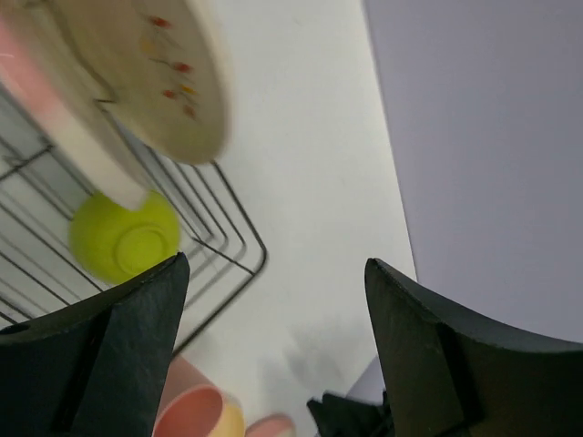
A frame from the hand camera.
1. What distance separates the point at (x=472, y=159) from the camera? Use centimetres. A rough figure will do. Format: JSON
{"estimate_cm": 59}
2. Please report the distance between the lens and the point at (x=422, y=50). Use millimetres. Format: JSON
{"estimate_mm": 531}
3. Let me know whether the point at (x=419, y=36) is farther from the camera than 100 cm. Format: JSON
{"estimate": false}
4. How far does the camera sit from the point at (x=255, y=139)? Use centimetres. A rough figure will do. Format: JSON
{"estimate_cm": 49}
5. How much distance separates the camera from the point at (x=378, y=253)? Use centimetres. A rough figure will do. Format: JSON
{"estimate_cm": 79}
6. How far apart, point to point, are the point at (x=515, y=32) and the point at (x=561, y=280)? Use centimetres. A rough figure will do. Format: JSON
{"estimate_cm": 44}
